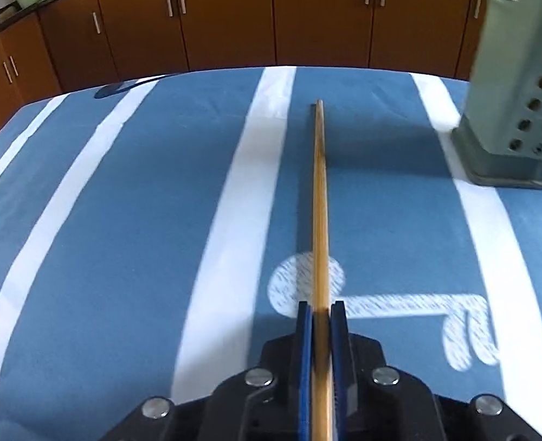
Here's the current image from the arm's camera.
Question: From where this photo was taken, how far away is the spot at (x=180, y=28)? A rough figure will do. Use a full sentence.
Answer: Relative to the camera, the spot at (x=180, y=28) sits at a depth of 115 cm.

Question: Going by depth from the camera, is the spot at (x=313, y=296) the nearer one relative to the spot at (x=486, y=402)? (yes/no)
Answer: No

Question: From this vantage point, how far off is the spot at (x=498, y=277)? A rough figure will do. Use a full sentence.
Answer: The scene depth at the spot at (x=498, y=277) is 13 cm.

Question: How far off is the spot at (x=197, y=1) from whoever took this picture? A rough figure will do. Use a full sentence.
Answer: The z-distance from the camera to the spot at (x=197, y=1) is 105 cm.

